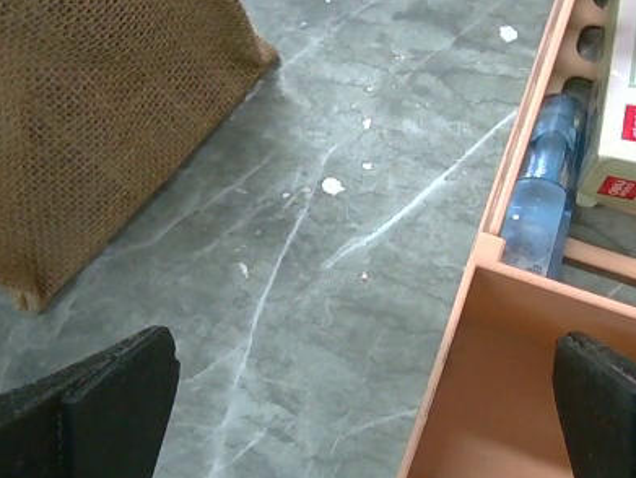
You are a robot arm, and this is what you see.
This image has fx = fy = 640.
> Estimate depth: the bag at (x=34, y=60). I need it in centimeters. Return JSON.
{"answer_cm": 19.3}
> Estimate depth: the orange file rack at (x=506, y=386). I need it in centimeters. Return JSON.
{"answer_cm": 21.7}
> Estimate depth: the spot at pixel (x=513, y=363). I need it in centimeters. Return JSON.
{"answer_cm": 21.9}
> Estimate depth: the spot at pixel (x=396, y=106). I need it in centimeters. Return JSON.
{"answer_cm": 25.5}
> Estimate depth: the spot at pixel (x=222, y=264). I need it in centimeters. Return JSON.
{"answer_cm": 24.9}
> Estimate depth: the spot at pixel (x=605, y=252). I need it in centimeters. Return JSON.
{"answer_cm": 22.3}
